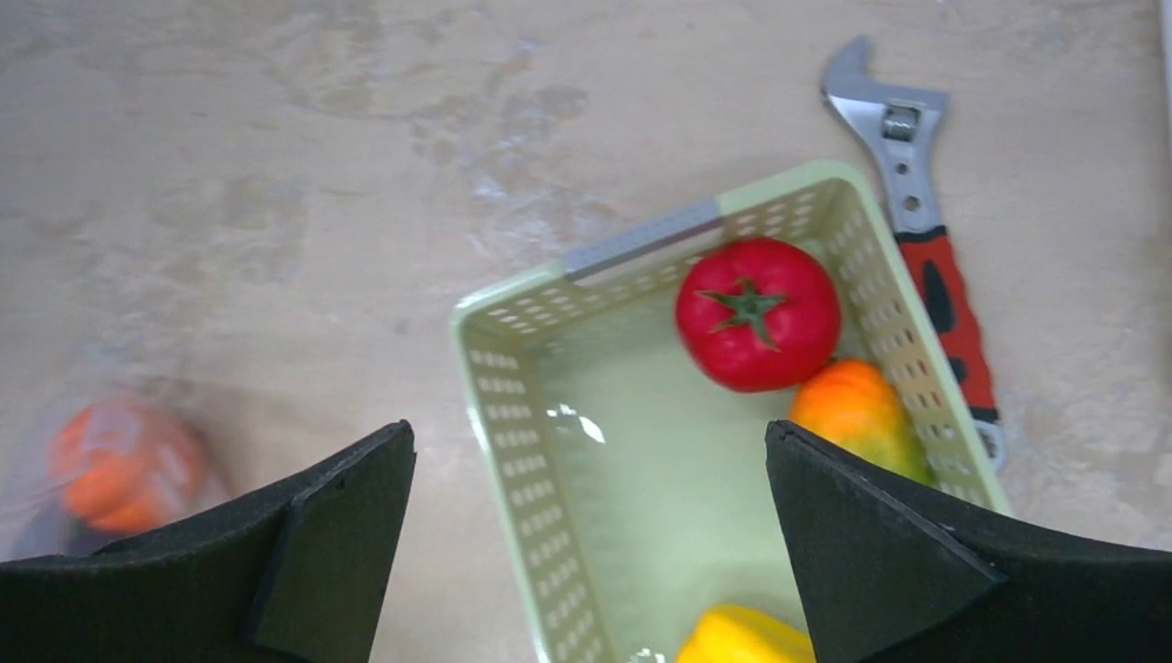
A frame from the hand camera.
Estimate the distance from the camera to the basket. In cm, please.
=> 35.5 cm
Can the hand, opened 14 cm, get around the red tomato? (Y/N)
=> Y
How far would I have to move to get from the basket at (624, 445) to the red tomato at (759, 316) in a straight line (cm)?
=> 11.9 cm
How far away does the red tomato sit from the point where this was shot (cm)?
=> 28.3 cm
